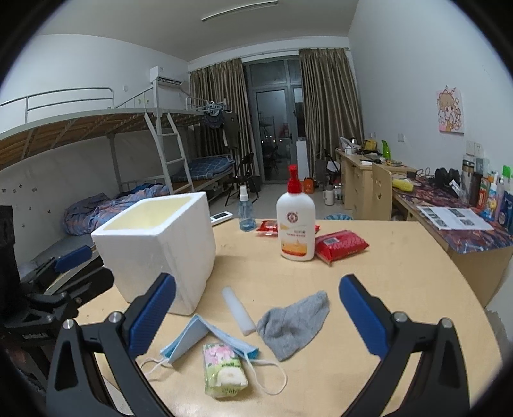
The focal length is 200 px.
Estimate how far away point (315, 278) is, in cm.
35.3
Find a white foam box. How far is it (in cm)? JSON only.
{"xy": [159, 235], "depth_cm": 22.8}
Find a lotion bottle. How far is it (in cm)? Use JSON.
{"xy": [294, 206], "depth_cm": 36.2}
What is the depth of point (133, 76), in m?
2.02
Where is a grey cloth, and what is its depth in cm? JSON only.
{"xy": [287, 329], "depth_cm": 23.0}
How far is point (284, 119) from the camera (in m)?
3.46
